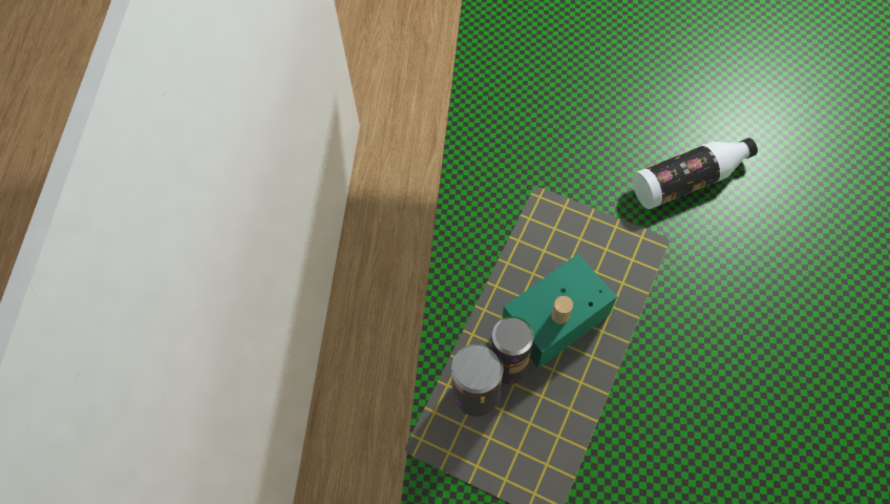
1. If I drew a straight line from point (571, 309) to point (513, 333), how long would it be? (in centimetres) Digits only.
9.2
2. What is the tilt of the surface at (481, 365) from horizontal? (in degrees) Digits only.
0
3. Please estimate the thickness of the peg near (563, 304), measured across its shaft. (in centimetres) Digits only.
2.5
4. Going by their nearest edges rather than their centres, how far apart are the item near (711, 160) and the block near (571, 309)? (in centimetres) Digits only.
15.9
